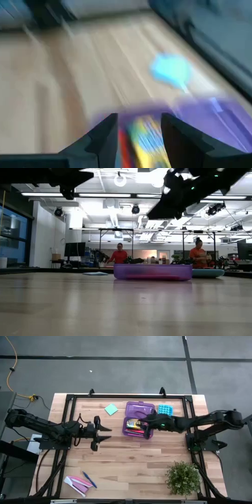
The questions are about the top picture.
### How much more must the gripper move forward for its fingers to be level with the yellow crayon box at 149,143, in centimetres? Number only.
13.3

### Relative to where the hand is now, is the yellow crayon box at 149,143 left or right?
right

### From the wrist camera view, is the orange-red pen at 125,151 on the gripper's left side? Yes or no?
yes

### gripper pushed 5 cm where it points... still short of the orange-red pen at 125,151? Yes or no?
yes

